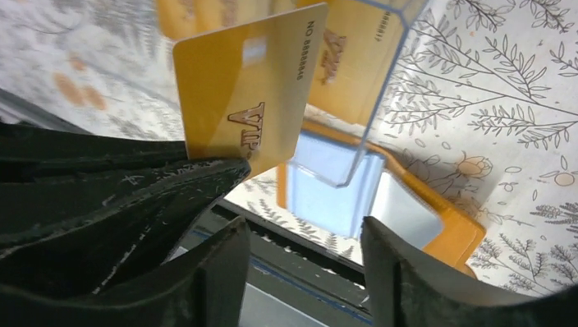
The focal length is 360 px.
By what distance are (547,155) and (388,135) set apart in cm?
8.8

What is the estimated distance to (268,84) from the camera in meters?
0.130

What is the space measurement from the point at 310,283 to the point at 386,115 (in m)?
0.248

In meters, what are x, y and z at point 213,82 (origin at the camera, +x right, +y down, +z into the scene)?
(-0.023, -0.025, 0.114)

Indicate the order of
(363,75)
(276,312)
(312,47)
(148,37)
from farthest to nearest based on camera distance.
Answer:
(276,312)
(148,37)
(363,75)
(312,47)

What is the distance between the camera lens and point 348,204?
27.2cm

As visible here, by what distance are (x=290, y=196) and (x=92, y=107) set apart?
9.57 inches

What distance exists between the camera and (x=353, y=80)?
0.201 metres

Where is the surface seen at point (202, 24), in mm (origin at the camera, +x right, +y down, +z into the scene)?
(-55, -88, 233)

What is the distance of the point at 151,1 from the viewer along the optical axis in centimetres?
25.7

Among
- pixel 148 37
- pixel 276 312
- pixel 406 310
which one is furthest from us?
pixel 276 312

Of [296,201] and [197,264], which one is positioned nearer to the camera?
[197,264]

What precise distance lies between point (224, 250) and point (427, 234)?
0.478 ft

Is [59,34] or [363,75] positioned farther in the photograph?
[59,34]

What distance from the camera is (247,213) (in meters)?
0.370

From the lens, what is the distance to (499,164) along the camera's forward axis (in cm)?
20.1

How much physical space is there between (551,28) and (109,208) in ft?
0.615

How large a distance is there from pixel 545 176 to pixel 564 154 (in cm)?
1.7

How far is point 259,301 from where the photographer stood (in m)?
0.500

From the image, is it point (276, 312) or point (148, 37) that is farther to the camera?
point (276, 312)

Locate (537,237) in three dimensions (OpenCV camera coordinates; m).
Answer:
(0.160, 0.048, 0.217)

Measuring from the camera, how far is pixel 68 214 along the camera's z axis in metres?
0.092

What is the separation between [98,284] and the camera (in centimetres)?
11.9
